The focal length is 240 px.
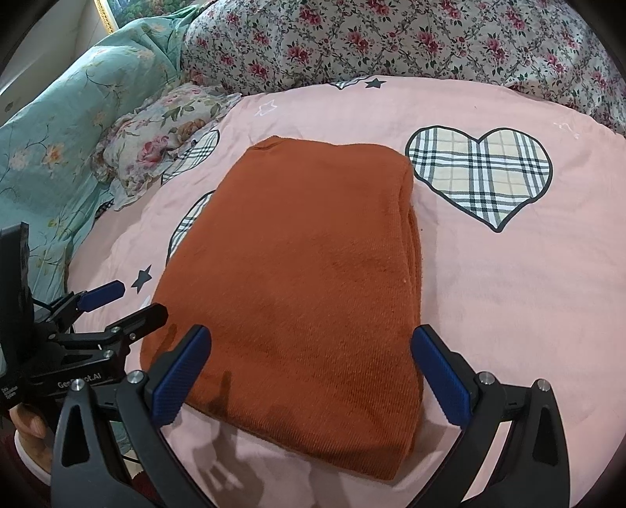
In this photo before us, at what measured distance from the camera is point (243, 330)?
0.159 m

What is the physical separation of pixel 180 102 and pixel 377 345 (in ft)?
2.406

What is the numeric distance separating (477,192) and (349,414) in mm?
240

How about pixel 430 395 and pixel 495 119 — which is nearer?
pixel 430 395

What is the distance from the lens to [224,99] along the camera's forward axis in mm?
554

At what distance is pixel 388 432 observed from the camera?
3.68 inches

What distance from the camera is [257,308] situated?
16.5cm

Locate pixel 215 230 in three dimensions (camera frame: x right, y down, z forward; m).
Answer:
(-0.093, -0.028, 0.225)

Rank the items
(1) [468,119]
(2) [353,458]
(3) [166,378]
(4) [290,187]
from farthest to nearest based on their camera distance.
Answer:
(1) [468,119]
(4) [290,187]
(2) [353,458]
(3) [166,378]

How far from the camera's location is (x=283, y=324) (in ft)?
0.501

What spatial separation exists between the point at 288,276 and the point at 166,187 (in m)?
0.435

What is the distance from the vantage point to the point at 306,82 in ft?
1.562

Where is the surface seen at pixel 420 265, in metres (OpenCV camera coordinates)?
(0.083, 0.006, 0.169)

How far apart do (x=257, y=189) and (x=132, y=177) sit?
19.63 inches

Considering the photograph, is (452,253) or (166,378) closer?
(166,378)

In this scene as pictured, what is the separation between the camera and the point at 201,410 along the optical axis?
14.1 centimetres

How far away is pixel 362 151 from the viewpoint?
23.9 cm
